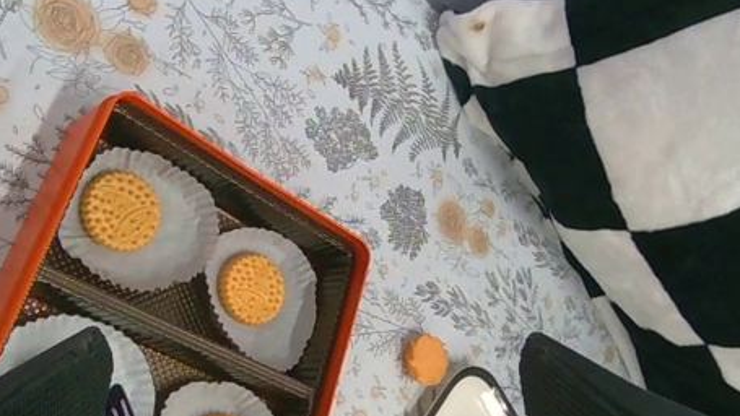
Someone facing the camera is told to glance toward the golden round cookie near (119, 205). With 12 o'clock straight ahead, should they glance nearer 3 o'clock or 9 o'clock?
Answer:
3 o'clock
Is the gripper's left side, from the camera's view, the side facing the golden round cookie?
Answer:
yes
